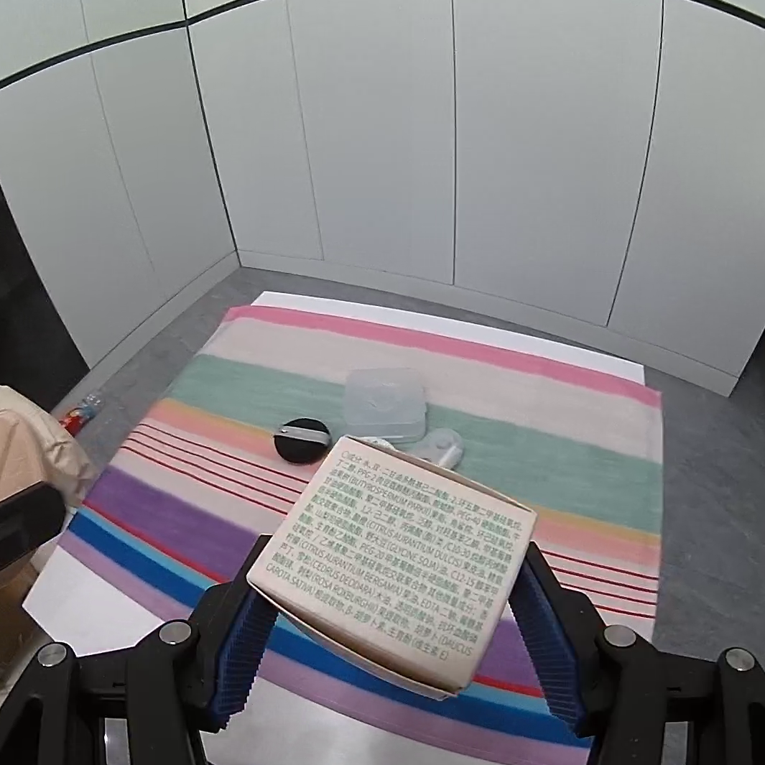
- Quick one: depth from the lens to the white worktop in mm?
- approx. 325 mm
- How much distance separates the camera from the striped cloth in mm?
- approx. 397 mm
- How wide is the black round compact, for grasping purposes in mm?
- approx. 56 mm
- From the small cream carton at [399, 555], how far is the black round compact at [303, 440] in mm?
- approx. 343 mm
